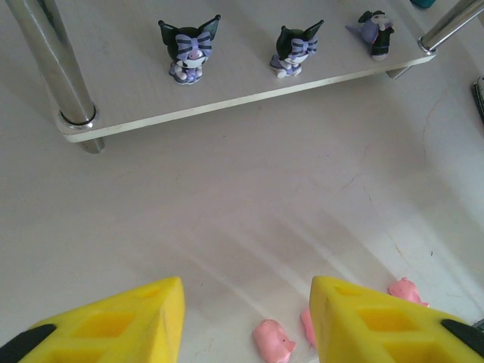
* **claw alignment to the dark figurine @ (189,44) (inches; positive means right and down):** (-1.9, -2.7)
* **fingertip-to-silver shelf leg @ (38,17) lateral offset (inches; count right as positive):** -4.3
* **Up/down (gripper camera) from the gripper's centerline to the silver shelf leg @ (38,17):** up
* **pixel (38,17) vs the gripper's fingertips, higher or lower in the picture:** higher
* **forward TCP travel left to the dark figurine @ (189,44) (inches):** 7.9
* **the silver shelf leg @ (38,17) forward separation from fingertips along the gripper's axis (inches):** 4.2
